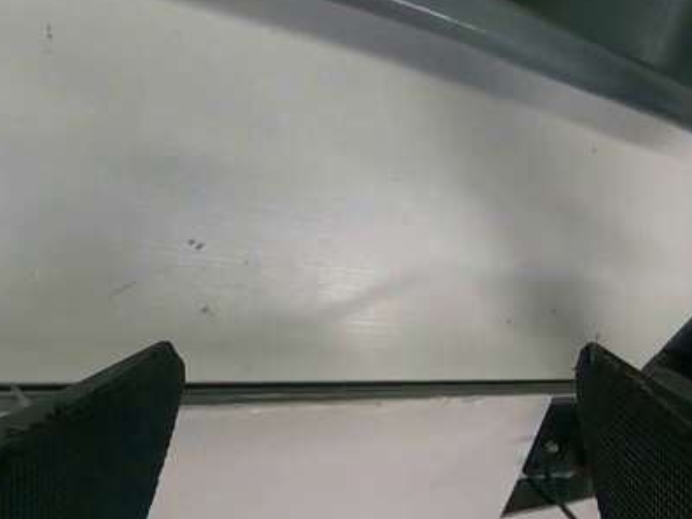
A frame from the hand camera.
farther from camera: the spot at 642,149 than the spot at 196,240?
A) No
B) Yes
B) Yes
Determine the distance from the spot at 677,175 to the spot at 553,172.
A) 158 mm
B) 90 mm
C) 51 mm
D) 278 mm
A) 158 mm
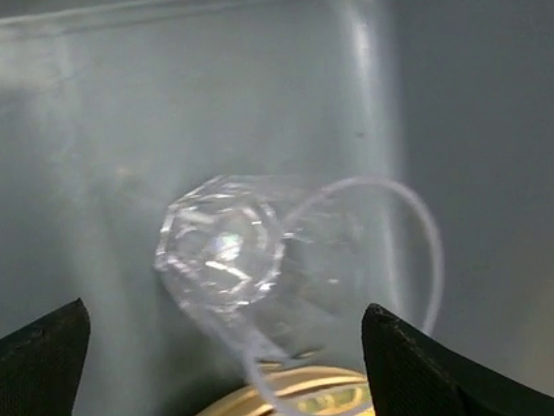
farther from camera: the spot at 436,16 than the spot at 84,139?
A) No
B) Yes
B) Yes
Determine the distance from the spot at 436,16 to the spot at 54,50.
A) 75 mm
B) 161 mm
B) 161 mm
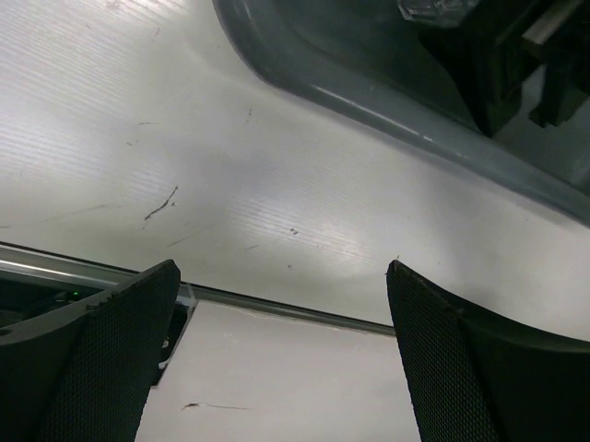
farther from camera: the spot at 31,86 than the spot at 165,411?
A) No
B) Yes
A) No
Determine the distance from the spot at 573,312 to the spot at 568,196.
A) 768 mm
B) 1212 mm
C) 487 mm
C) 487 mm
